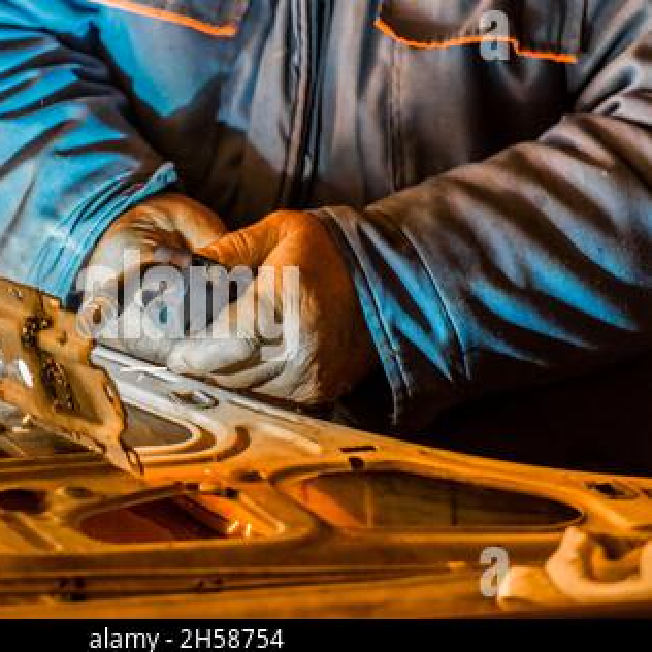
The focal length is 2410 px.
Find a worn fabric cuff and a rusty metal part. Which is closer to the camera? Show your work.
Worn fabric cuff: at (401, 316), depth ≈ 152.0 cm
Rusty metal part: at (23, 353), depth ≈ 132.6 cm
Comparison: 132.6 < 152.0
Closer: rusty metal part
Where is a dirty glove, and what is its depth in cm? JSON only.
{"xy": [283, 316], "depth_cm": 146.4}
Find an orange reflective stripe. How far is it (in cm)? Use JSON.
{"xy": [473, 42], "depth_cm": 162.8}
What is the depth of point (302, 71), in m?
1.63
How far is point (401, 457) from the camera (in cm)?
134.4
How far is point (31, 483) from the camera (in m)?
1.26
